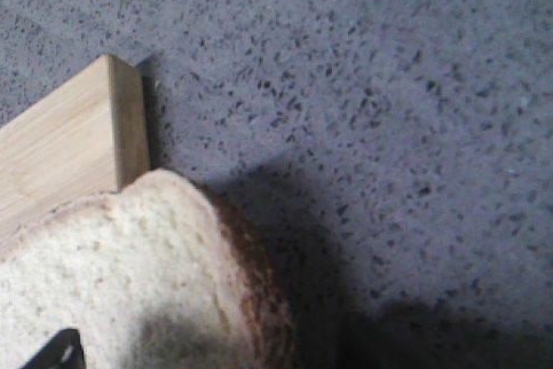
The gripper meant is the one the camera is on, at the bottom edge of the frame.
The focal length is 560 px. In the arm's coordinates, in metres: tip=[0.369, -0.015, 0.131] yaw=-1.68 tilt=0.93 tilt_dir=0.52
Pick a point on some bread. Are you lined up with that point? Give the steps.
Bread: at (164, 292)
Where the gripper would land if lowered straight down: (220, 364)
Error right in the picture ~ -0.016 m
Error up in the picture ~ 0.017 m
Picture right, in the arm's axes = (cos(yaw), sin(yaw)) = (cos(-1.68), sin(-1.68)) = (-0.109, -0.994)
Picture up, in the arm's axes = (-sin(yaw), cos(yaw)) = (0.994, -0.109)
Move = error right * picture right + error up * picture up = -0.016 * (-0.109, -0.994) + 0.017 * (0.994, -0.109) = (0.019, 0.014) m
New position = tip + move = (0.369, -0.015) + (0.019, 0.014) = (0.388, -0.001) m
Length of the move = sqrt(0.019**2 + 0.014**2) = 0.024 m
Lined up (within 0.02 m)? 0.024 >= 0.02, so no
